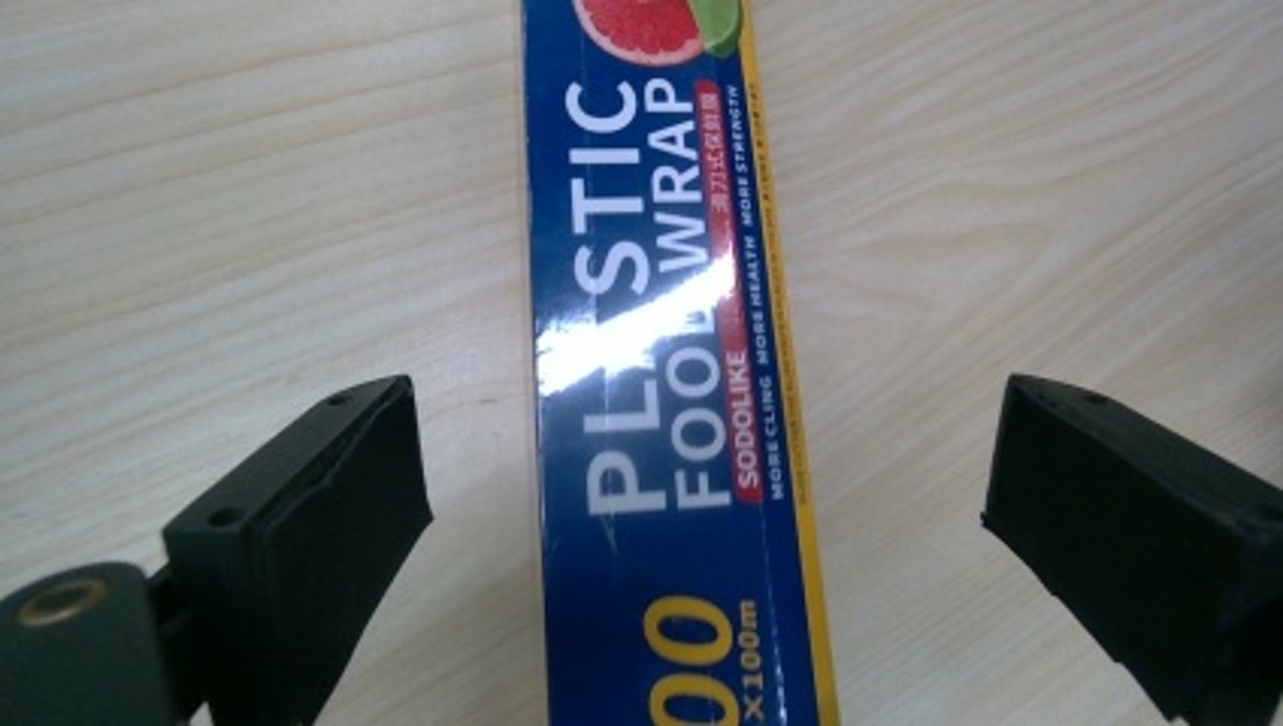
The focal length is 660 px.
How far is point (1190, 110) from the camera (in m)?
0.239
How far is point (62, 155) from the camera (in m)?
0.155
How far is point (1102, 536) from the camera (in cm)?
7.6
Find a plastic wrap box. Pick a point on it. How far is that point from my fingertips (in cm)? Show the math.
Where the fingertips would meet: at (697, 406), depth ≈ 11.4 cm
Plastic wrap box: at (667, 394), depth ≈ 11.9 cm
Forward = object depth - fingertip depth = 11.9 - 11.4 = 0.5 cm
Right of the fingertips ≈ -0.5 cm
Down from the fingertips ≈ -0.2 cm
Distance = √(forward² + right² + down²) = √(0.5² + (-0.5)² + (-0.2)²) = 0.7 cm
